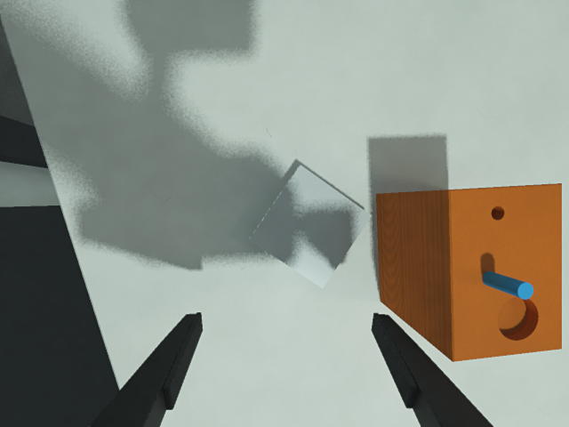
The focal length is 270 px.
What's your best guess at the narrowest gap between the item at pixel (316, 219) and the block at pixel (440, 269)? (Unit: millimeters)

7

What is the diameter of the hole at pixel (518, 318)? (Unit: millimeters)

18

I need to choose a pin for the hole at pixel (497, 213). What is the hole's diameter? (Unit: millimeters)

6

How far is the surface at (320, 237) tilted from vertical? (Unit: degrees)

90

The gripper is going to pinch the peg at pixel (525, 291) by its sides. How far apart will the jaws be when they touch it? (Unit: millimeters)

6

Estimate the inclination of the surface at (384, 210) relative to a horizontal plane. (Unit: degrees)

90

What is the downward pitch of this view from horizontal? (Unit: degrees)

84

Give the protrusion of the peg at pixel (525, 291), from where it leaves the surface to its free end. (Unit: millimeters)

15

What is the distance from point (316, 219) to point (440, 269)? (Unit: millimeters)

67

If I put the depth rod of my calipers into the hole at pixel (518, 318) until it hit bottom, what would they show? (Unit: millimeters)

5

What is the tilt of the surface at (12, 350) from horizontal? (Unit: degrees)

90

